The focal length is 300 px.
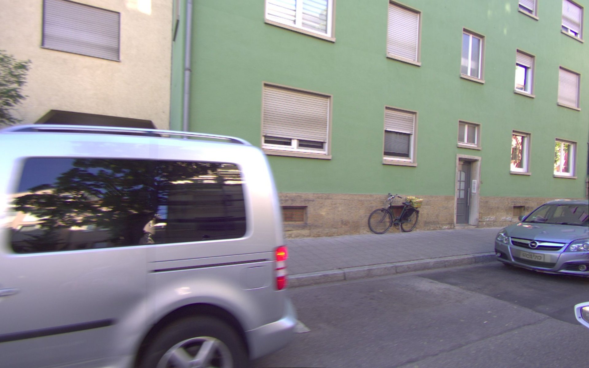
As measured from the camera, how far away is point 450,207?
33.5ft

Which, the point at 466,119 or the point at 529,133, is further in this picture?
the point at 529,133

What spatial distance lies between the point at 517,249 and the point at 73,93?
10.9m

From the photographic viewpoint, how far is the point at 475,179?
425 inches

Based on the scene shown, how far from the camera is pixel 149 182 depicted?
1942 mm

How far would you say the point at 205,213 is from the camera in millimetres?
2032

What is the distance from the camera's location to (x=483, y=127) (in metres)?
10.9

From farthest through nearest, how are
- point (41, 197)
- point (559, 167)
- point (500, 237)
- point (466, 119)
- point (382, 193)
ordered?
point (559, 167)
point (466, 119)
point (382, 193)
point (500, 237)
point (41, 197)

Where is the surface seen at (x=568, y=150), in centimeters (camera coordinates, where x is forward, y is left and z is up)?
(1403, -1265, 161)

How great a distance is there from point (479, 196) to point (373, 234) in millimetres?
5242

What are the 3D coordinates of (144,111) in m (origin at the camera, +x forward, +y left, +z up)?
(8.66, 4.37, 2.05)

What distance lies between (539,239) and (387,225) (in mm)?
3487

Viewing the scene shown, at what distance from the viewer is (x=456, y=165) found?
10.6 metres

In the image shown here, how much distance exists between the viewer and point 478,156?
10798 mm

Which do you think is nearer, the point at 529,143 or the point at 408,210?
the point at 408,210

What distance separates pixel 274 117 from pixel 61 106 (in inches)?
220

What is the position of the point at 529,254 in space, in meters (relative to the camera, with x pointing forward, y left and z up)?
(5.57, -4.30, -1.22)

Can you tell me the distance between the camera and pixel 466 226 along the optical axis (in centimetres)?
1055

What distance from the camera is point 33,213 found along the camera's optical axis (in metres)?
1.69

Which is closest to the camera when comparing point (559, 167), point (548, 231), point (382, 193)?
point (548, 231)

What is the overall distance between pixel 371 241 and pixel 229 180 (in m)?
6.00

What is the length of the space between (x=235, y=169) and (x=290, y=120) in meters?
5.56

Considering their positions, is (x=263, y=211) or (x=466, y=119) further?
(x=466, y=119)
